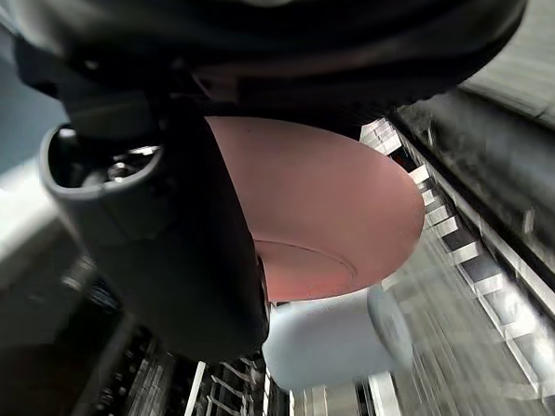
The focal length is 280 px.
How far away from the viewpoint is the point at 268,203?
0.085 m

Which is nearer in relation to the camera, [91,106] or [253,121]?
[91,106]

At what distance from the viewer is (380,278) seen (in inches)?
4.77

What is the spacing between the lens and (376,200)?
0.295 feet

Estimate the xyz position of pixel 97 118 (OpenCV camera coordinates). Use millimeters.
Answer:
(-30, -15, 47)

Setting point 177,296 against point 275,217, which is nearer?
point 177,296

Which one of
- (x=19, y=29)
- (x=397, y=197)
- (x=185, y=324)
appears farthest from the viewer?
(x=397, y=197)

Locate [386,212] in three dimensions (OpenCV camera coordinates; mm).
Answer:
(37, 2, 93)

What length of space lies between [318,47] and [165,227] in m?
0.040

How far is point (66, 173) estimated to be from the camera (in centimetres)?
4.8

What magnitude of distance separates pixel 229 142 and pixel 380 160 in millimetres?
46

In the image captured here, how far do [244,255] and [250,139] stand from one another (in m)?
0.033

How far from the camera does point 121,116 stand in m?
0.047

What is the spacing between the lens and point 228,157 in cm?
7.8

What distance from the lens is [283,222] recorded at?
8.5cm

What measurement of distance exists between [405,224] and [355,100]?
2.27 inches

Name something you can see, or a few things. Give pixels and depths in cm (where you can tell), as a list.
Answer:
- pale cup (332, 344)
- pink cup (338, 219): 8.9 cm

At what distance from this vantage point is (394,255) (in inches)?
4.31
